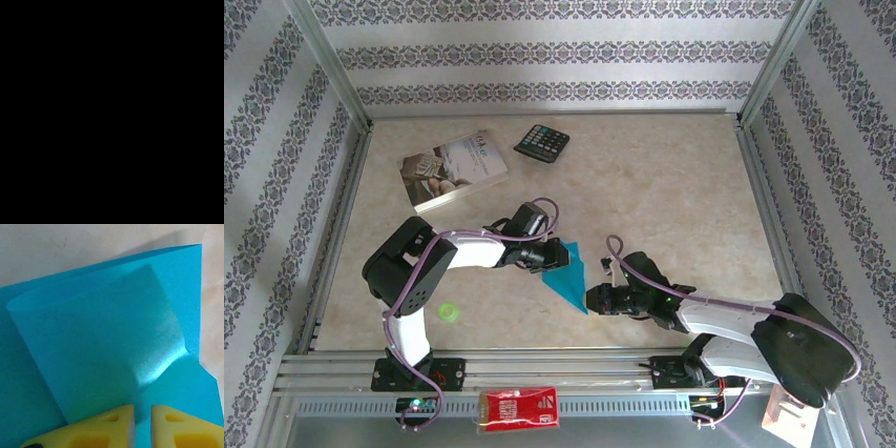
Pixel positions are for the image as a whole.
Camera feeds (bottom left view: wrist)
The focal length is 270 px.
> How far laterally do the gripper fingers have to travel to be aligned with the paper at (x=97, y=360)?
Close to 1.3 cm left.
